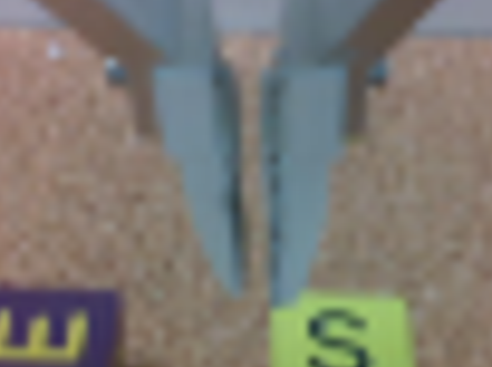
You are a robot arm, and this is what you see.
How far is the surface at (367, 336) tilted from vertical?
approx. 90°
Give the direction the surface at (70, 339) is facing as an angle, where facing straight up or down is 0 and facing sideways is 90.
approx. 1°
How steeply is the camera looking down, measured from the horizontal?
approx. 43°
